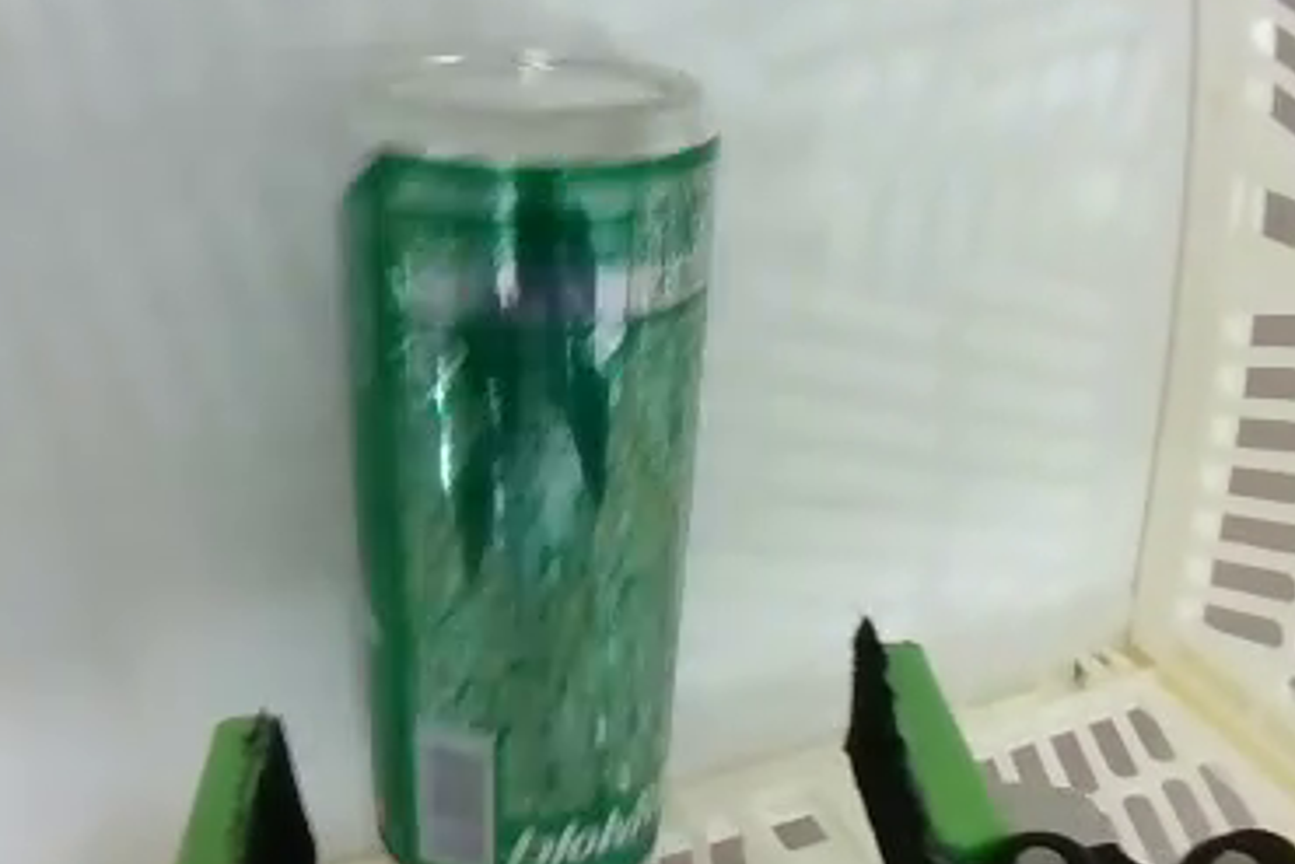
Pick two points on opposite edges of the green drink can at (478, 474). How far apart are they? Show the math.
Physical size ≈ 5.3 cm
Edge pixels: (356, 467), (691, 487)
Apparent size = √((691 − 356)² + (487 − 467)²) = 336 px
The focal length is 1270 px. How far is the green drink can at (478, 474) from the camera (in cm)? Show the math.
Distance = focal length × physical size / apparent size = 1270 × 5.3 / 336 = 20.0 cm
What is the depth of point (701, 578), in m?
0.248
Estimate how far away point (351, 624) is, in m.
0.231
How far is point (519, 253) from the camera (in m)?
0.170
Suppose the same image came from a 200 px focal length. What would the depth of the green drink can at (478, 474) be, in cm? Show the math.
Distance = focal length × physical size / apparent size = 200 × 5.3 / 336 = 3.2 cm
